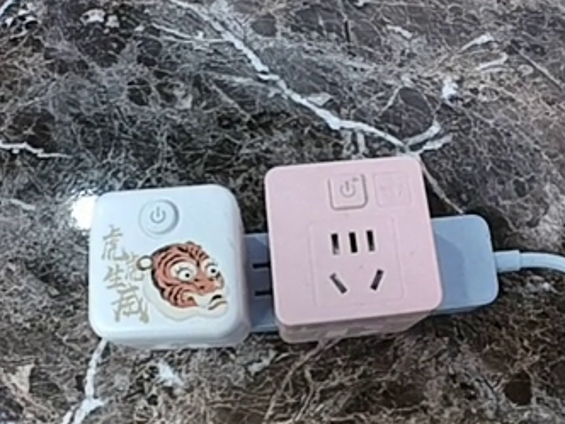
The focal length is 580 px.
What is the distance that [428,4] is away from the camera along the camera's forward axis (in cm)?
34.0

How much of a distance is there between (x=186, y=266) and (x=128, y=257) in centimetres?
2.2

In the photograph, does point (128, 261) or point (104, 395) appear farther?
point (104, 395)

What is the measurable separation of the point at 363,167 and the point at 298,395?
0.398 ft

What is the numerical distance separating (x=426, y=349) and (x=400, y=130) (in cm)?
11.9

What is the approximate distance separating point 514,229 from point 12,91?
0.305 m

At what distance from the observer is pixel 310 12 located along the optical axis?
0.340 m

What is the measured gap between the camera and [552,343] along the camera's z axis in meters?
0.274

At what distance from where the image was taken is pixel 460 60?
0.326 metres

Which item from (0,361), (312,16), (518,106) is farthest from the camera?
(312,16)

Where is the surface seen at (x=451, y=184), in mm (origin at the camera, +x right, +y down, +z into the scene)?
(90, -14, 302)

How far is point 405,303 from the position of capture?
0.198 m

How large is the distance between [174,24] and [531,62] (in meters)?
0.220

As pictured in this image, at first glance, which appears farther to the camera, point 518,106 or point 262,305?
point 518,106

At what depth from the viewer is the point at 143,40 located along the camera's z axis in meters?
0.338

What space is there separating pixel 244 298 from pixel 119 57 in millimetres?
199

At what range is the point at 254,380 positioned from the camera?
0.275 m

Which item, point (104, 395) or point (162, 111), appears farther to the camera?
point (162, 111)

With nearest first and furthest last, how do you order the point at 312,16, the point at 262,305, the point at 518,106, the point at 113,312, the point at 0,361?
the point at 113,312
the point at 262,305
the point at 0,361
the point at 518,106
the point at 312,16

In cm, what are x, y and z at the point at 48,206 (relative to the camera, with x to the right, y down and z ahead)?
(-13.0, -0.2, 30.7)

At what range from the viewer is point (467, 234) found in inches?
10.44

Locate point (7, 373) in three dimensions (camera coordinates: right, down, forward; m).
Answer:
(-0.145, 0.086, 0.278)

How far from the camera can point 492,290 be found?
25.7 cm
